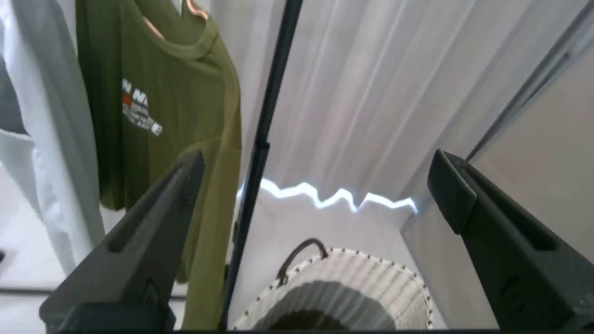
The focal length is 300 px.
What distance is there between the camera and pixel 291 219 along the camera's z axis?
143.4 centimetres

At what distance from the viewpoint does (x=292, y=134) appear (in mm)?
1319

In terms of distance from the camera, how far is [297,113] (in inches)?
49.19

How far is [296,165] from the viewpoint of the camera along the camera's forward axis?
144.5cm

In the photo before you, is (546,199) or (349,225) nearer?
(546,199)

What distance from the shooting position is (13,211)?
106.1 centimetres

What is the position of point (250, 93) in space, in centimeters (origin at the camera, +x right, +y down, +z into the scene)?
(-16.6, -27.0, 110.8)

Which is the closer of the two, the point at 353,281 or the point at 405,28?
the point at 353,281

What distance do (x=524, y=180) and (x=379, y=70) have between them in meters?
0.65

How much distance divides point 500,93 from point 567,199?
1.801ft

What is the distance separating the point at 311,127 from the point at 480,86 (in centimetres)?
73.2

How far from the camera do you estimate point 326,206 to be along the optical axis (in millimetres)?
1560

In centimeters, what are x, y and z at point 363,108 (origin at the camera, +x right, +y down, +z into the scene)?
(29.0, -24.7, 127.3)

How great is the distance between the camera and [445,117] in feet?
4.46

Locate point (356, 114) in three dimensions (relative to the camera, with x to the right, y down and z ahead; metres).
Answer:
(0.266, -0.222, 1.288)

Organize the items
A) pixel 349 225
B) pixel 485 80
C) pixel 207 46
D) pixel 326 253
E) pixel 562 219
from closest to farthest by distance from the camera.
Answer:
pixel 207 46
pixel 326 253
pixel 562 219
pixel 485 80
pixel 349 225

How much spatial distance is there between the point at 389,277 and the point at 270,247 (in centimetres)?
61.0

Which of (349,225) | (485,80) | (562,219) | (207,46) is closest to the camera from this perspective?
(207,46)

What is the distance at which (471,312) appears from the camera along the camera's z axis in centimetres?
113.3

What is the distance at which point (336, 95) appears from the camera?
1220mm

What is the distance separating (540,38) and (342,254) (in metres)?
1.13

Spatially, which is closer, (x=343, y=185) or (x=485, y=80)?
(x=485, y=80)

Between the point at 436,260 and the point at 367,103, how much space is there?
76.0 cm
